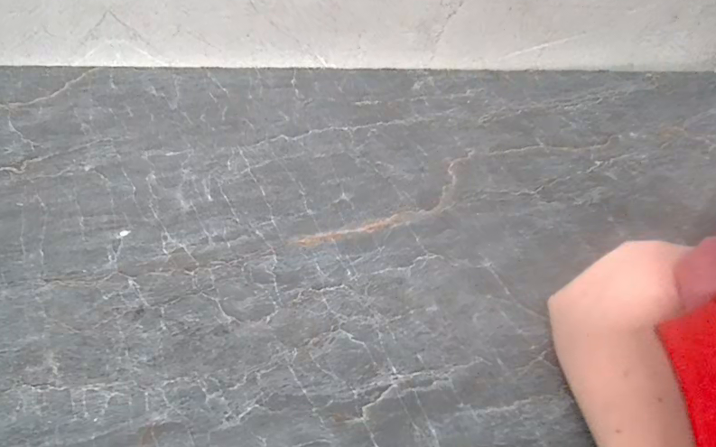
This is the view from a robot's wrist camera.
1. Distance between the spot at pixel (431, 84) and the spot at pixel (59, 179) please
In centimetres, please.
22.7 cm
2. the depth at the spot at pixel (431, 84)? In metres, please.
0.408 m
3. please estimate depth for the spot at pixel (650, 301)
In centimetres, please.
21.4 cm
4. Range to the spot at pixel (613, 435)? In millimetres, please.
195 mm
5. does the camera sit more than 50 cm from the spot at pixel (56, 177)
no
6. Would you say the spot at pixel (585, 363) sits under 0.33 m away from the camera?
yes
